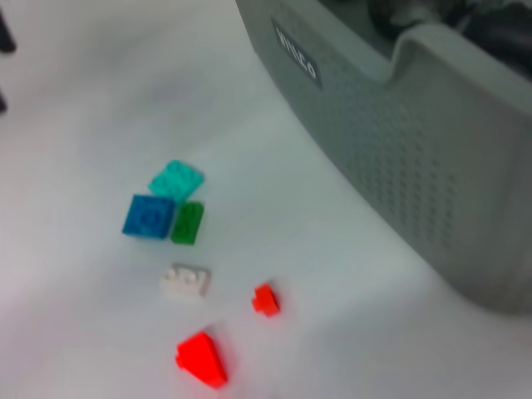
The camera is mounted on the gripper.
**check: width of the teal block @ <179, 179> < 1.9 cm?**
nope

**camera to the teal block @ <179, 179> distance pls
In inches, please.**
roughly 15.1 in

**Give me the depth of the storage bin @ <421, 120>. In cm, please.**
roughly 19.4 cm

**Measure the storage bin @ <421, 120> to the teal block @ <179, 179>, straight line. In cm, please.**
roughly 23.0 cm

